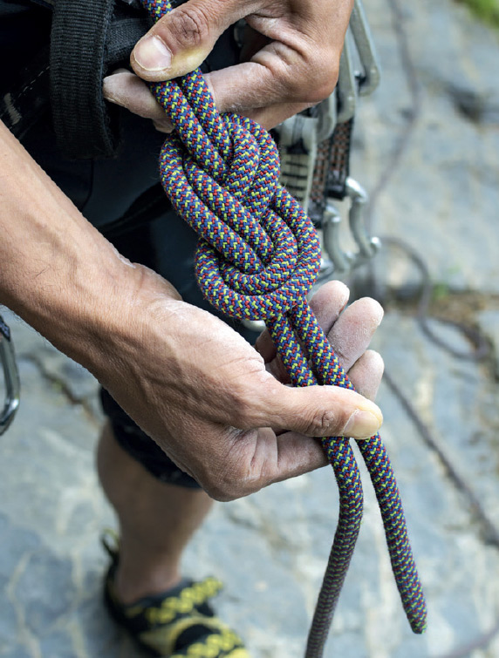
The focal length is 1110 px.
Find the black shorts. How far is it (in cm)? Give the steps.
Position in the image: (137, 239)
Edge pixels: (124, 111), (179, 485)
Size in the image = √((179 − 124)² + (485 − 111)²) = 378 px
Real size ≈ 35.0 cm
Distance from the camera = focal length × real size / size in the image = 1110 × 35.0 / 378 = 102.8 cm
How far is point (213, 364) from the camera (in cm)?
84.1
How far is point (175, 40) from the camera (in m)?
0.86
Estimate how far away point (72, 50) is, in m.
0.88
